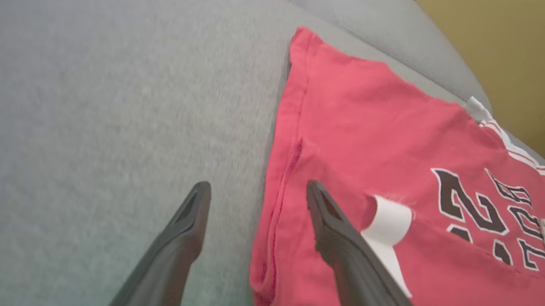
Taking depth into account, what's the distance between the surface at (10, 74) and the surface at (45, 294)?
~10.9 cm
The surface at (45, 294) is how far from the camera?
~7.8 cm
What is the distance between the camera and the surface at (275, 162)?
~14.4 cm
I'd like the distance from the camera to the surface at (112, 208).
~10.1 cm
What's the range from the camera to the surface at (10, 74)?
~11.1 cm
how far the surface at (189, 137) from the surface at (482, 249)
~22.0 cm
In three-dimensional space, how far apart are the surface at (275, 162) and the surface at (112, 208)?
~8.6 cm
